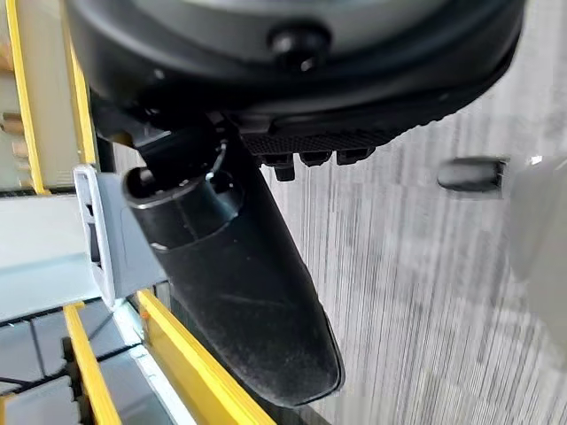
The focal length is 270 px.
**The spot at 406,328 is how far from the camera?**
Roughly 66.2 centimeters.

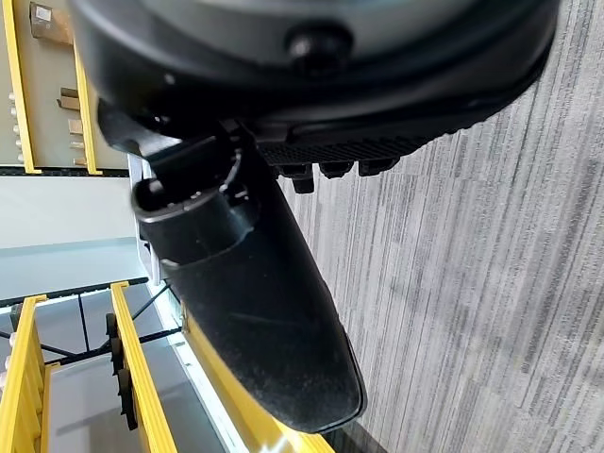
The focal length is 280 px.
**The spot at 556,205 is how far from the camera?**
Roughly 51.0 centimeters.

